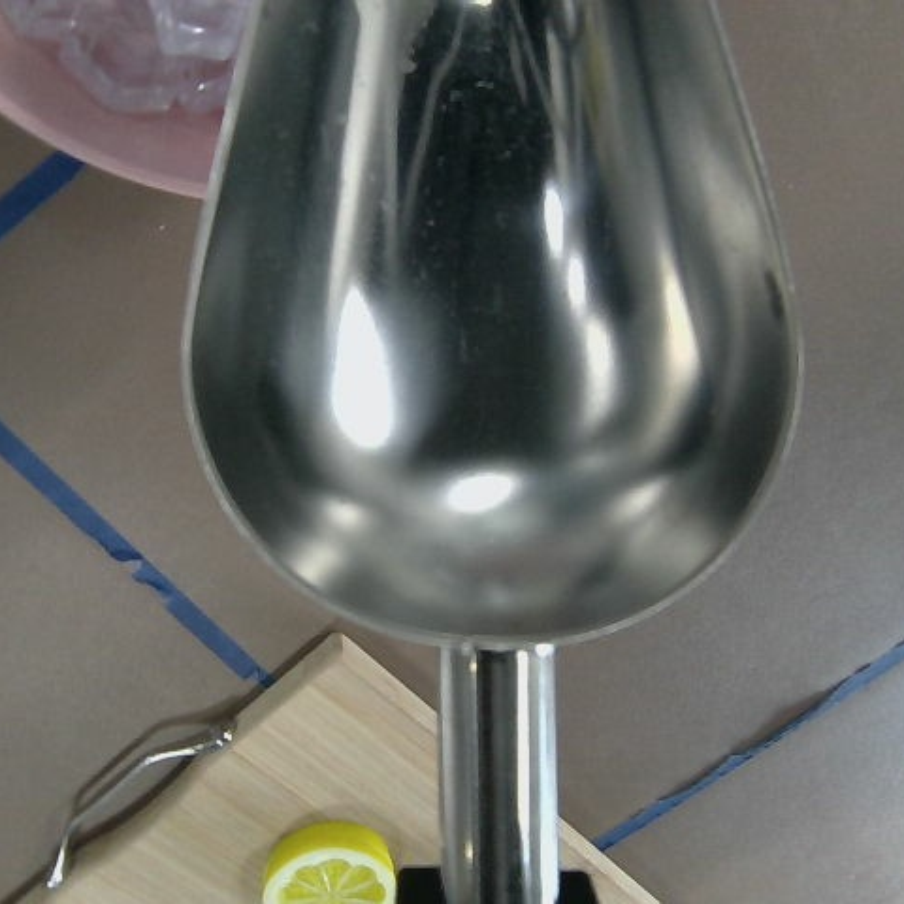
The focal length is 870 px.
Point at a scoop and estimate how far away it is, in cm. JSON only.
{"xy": [490, 349], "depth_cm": 9.2}
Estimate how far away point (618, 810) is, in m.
0.435
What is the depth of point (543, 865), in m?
0.110
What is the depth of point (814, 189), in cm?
32.9
